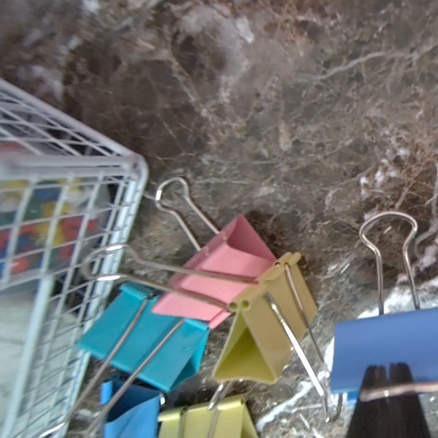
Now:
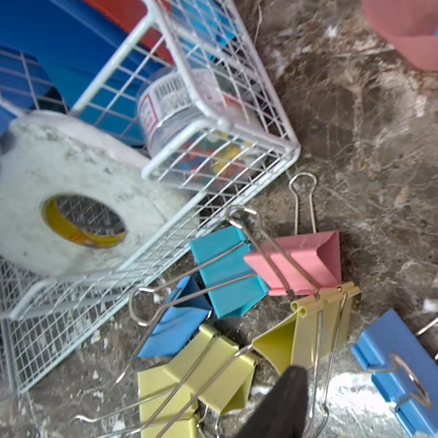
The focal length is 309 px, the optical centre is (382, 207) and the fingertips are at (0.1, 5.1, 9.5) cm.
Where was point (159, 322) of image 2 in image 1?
out of view
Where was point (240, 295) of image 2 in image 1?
[179, 353]
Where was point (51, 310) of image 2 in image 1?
out of view
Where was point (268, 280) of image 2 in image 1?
[201, 315]
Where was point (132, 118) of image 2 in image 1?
out of view
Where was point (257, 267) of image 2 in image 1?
[176, 308]
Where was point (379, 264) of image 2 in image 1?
[303, 216]
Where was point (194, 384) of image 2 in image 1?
out of view
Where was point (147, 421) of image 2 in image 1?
out of view
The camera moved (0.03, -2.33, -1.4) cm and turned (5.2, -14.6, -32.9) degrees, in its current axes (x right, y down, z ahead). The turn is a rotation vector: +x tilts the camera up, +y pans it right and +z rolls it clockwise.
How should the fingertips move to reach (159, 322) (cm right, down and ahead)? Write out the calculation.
Same point in image 1: out of view, so can't triangulate
Depth: about 20.3 cm
Right of the camera: about -14.6 cm
Down from the camera: about 7.0 cm
Offset = (right, down, depth) - fingertips = (-14.6, 7.0, 20.3) - (0.1, 5.1, 9.5) = (-14.7, 1.9, 10.8) cm
Between the fingers? no
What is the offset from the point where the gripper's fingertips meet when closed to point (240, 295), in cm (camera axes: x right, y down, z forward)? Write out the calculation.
Same point in image 1: (179, 353)
Lens distortion: small
Corrected for the turn = (179, 353) rotated by (-5.2, 14.6, 32.9) degrees = (224, 263)
Shift in y = 263 - 295 = -32 px
Pixels from centre = 263 - 207 = 56 px
Depth = (focal length * move down - pixels from centre * move ahead) / shift = (309 * (-2.33) - 56 * (-1.4)) / (-32) = (-719.97 - (-78.4)) / (-32) = -641.57 / (-32) = 20.0 cm
Right of the camera: about -9.2 cm
Down from the camera: about 5.3 cm
Offset = (right, down, depth) - fingertips = (-9.2, 5.3, 20.0) - (0.1, 5.1, 9.5) = (-9.3, 0.2, 10.5) cm
Between the fingers? no
